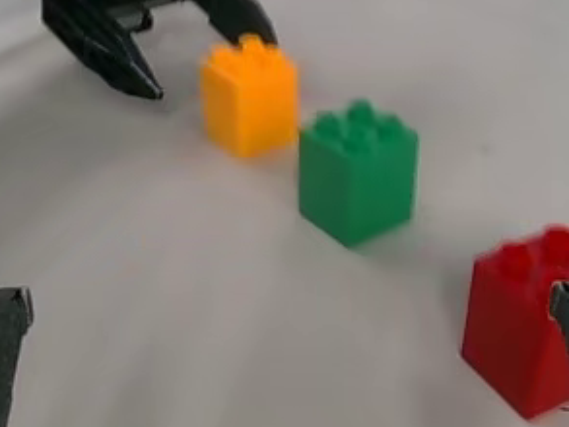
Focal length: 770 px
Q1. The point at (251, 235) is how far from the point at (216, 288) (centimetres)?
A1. 3.2

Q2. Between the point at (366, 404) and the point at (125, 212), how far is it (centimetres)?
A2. 13.7

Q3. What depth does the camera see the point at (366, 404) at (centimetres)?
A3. 21.8

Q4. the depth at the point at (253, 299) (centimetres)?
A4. 25.9

